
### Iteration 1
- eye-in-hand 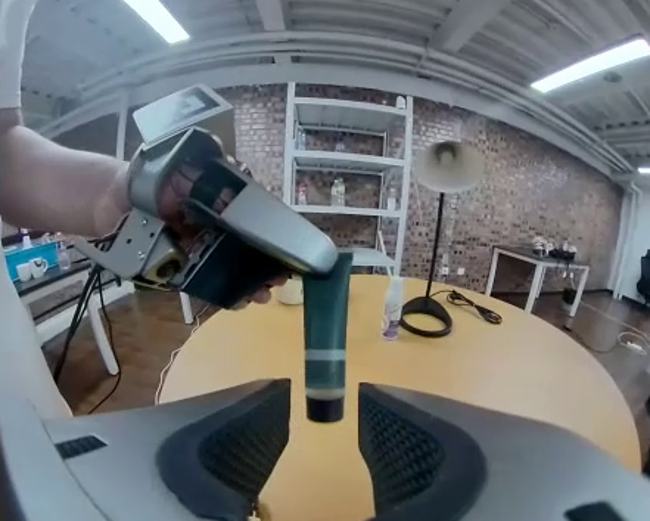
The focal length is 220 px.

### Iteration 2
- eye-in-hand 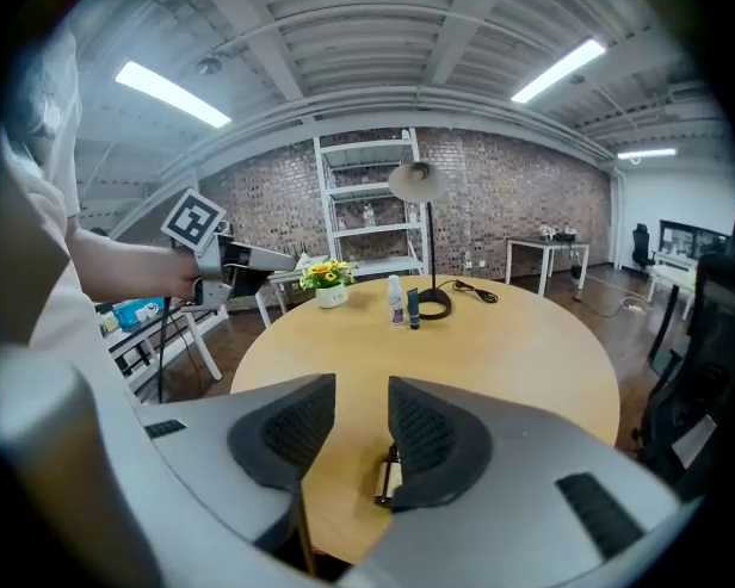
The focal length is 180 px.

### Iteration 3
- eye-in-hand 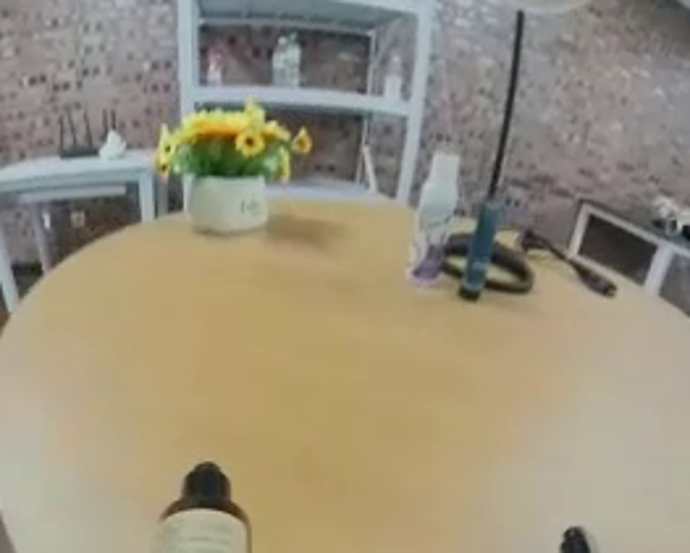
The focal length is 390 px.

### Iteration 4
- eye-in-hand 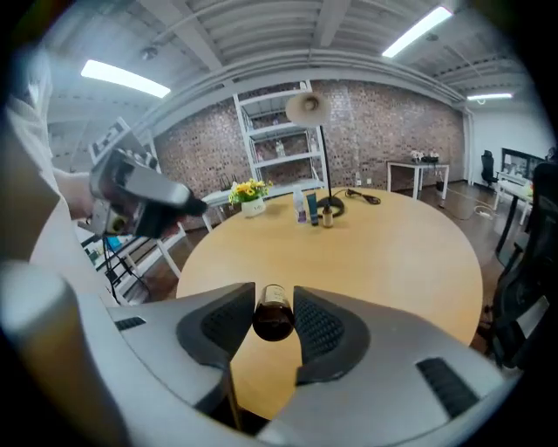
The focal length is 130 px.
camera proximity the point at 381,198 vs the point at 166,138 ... point at 381,198
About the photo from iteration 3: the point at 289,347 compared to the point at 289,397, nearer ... point at 289,397
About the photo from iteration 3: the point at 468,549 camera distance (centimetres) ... 17
